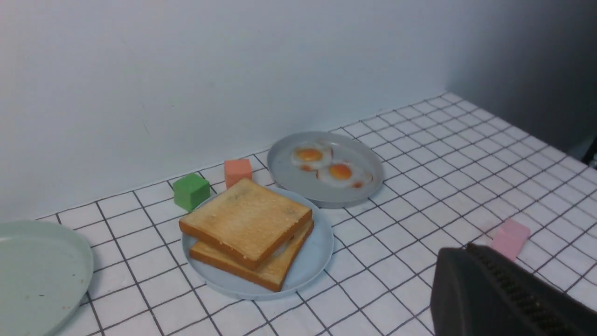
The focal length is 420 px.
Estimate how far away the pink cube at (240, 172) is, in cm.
59.1
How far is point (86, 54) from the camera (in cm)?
47.5
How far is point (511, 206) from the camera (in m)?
0.660
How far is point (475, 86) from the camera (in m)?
1.051
